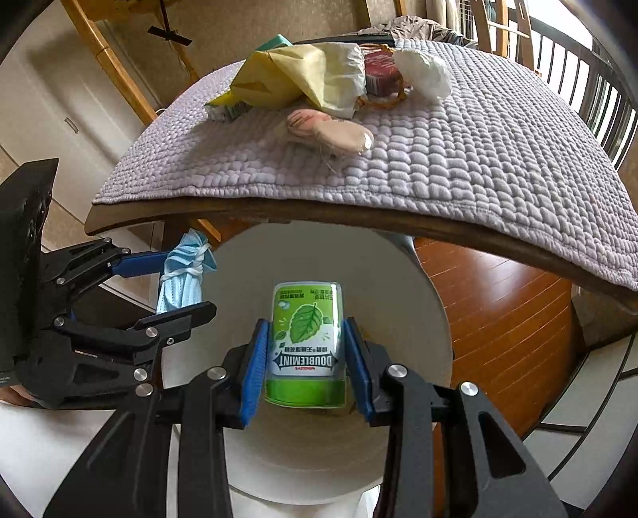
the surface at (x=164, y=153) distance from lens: 25.2 cm
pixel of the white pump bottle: not in frame
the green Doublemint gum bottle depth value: 10.6 cm
